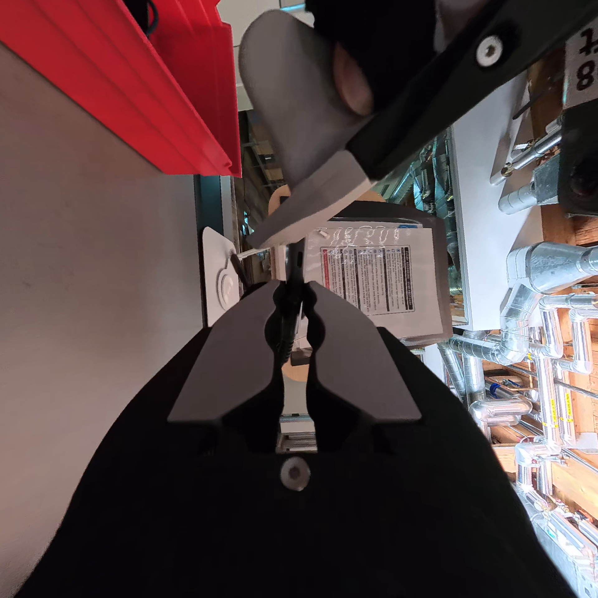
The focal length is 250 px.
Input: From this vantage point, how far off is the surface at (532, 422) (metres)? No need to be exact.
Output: Looks like 2.89 meters.
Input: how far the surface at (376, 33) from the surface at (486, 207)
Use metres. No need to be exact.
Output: Somewhere around 3.25 meters.
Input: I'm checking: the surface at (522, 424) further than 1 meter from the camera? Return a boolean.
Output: true
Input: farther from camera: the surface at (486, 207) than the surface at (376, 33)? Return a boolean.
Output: true
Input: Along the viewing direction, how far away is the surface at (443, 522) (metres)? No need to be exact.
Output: Depth: 0.04 meters.
